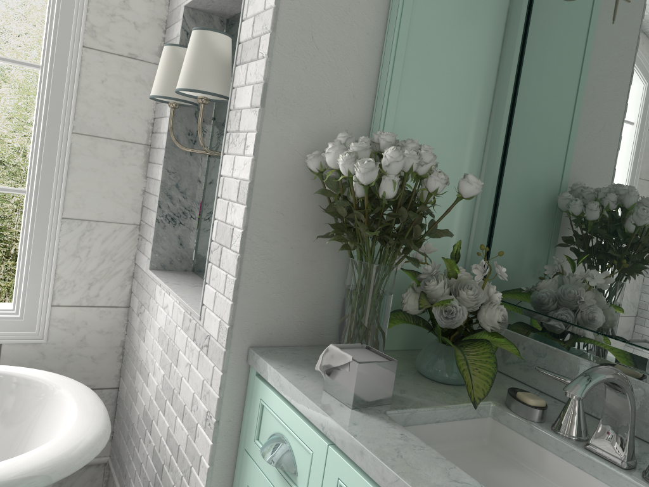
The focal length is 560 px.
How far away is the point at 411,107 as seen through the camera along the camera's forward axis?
1.68 m

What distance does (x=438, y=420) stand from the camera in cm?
135

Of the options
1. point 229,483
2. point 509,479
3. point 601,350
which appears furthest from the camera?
point 229,483

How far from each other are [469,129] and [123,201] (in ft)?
5.12

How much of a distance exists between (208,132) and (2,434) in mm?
1377

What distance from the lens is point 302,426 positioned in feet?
4.26

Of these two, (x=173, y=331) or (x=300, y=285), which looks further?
(x=173, y=331)

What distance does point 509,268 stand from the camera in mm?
1732

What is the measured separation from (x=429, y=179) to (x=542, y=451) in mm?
684

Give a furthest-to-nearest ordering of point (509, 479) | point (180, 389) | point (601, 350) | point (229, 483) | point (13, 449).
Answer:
point (13, 449) → point (180, 389) → point (229, 483) → point (601, 350) → point (509, 479)

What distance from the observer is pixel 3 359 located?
2367mm

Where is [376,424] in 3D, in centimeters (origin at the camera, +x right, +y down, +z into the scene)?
(11, 43, 119)

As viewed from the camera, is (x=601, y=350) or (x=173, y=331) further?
(x=173, y=331)

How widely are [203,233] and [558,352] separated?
145 cm

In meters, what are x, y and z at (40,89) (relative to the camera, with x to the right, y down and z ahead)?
(-1.17, -0.54, 2.31)

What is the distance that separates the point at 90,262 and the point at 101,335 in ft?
1.13

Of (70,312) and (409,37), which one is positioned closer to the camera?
(409,37)

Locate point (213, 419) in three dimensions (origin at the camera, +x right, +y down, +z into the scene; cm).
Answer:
(-31, 56, 157)

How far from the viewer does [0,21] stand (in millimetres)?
6492

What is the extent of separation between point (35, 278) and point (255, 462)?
1.43m

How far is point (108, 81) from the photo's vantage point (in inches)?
95.6

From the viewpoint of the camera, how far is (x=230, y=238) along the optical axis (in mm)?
1593

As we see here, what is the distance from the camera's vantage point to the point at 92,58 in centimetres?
238
